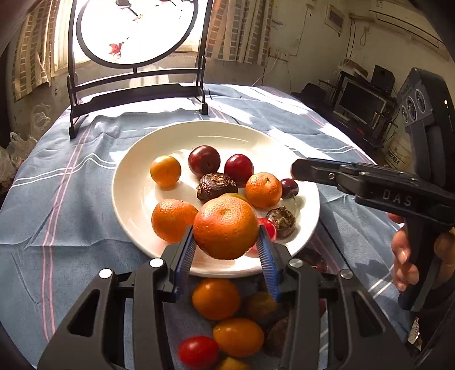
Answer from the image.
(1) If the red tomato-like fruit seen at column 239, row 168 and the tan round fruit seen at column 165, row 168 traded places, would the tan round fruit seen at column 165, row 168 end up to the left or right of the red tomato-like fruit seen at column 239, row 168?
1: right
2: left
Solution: 1: right
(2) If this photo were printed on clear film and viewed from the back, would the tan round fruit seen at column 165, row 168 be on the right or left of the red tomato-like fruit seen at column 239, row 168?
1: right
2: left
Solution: 1: right
